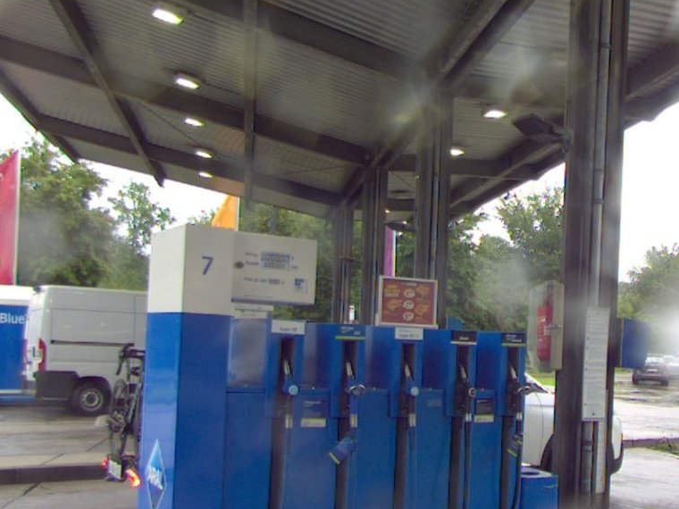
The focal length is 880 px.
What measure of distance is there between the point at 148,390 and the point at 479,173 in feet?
53.9

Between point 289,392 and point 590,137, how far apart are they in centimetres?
305

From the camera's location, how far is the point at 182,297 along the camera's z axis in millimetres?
4698

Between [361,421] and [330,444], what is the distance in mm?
292

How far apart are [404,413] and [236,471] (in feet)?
3.47

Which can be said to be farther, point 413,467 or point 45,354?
point 45,354

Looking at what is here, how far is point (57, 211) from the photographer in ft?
140

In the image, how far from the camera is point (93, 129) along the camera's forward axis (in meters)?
21.3

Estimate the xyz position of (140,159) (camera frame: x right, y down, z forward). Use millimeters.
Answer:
(-4900, -2245, 23058)

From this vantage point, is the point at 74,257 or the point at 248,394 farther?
the point at 74,257

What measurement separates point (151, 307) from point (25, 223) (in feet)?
130

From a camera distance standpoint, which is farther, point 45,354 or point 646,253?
point 646,253

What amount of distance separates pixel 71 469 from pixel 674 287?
69788 mm

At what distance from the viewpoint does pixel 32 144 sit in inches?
1802

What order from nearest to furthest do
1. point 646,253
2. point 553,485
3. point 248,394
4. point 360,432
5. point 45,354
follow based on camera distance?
point 248,394
point 360,432
point 553,485
point 45,354
point 646,253

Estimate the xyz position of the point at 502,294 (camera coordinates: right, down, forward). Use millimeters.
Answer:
(11214, 2575, 59662)

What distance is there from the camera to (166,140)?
71.4 feet

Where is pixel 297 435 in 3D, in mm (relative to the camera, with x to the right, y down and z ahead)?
(-231, 979, 4931)

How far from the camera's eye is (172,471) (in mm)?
4610

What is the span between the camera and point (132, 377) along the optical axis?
4.63 meters

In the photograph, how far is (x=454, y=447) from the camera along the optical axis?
541 centimetres

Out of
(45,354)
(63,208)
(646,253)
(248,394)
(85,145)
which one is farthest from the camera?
(646,253)

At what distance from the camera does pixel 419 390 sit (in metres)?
5.34
